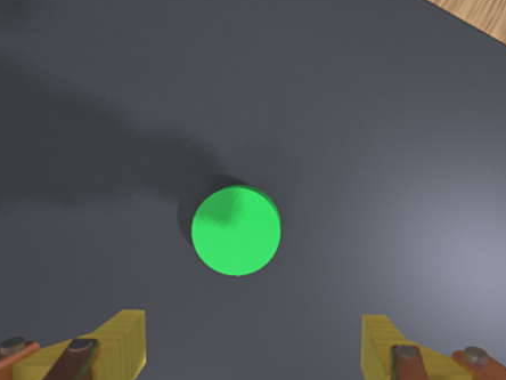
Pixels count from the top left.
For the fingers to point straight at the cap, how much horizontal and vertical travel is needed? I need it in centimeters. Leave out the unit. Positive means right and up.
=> (-1.6, +1.2)
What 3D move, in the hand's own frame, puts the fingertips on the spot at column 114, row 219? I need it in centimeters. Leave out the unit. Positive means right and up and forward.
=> (-8.4, +1.3, +9.4)
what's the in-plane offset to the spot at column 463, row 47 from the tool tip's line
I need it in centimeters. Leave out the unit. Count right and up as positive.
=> (+10.1, +10.4)
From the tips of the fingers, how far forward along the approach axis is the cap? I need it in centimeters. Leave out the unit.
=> 7.8
